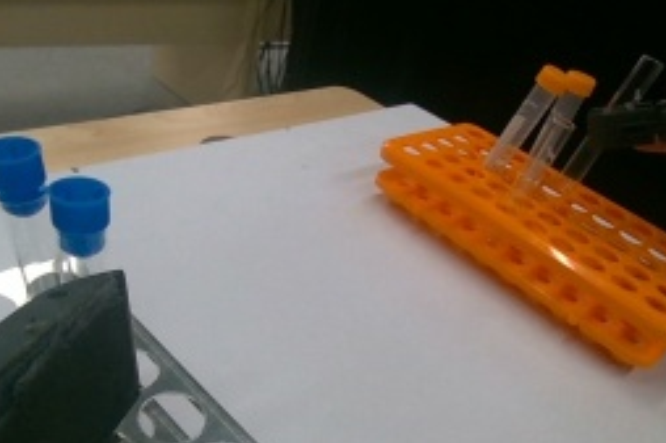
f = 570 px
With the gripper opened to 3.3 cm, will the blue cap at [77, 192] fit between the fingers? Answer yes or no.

Yes

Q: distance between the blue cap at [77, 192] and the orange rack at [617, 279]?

31.2 cm

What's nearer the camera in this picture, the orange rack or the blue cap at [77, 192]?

The blue cap

